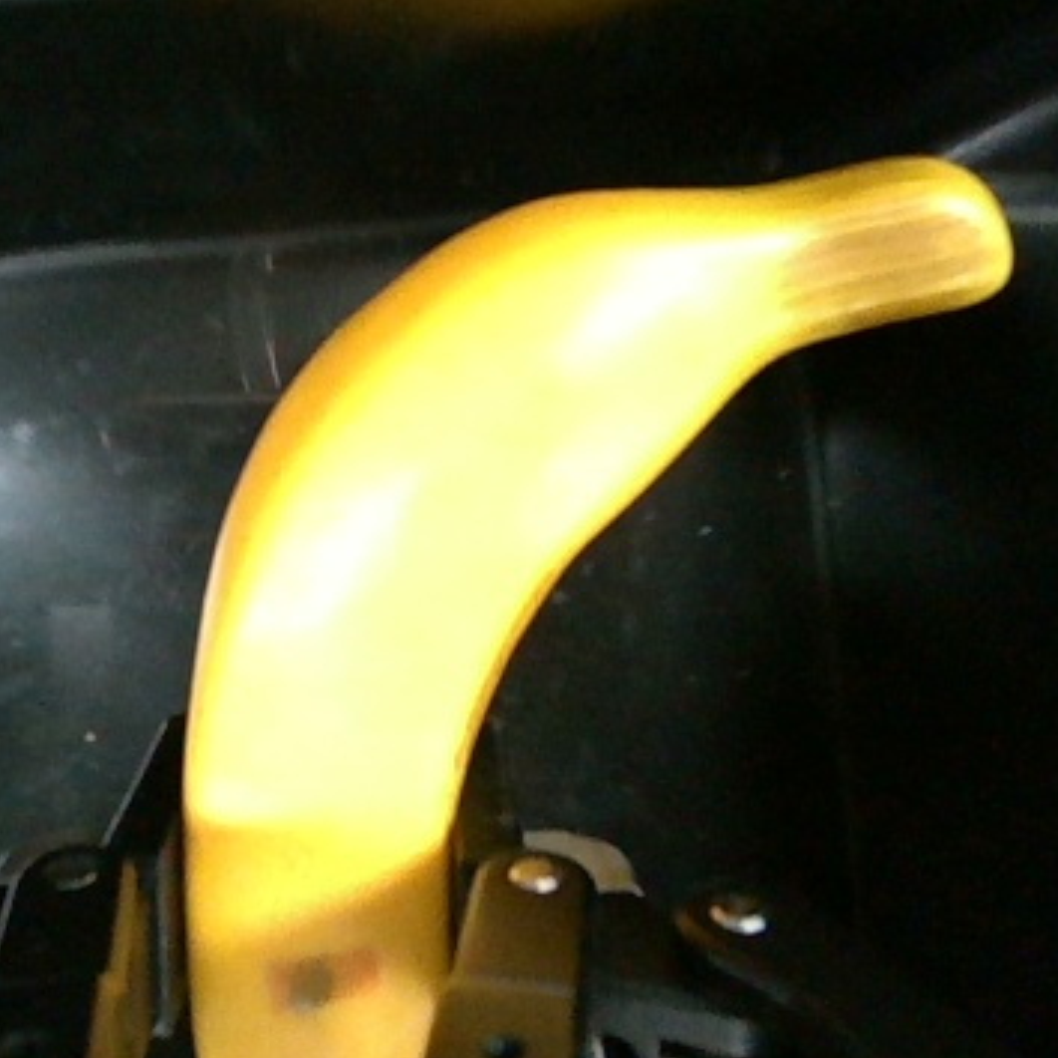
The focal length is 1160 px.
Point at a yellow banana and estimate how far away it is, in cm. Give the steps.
Pixel: (509, 393)
Endpoints: (192, 956), (753, 189)
Size in the image = sqrt((753 - 192)^2 + (956 - 189)^2) = 950 px
Actual size: about 10.4 cm
Distance = focal length * actual size / size in the image = 1160 * 10.4 / 950 = 12.7 cm
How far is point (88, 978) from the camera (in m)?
0.09
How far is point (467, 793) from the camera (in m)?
0.14
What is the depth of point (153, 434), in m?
0.19
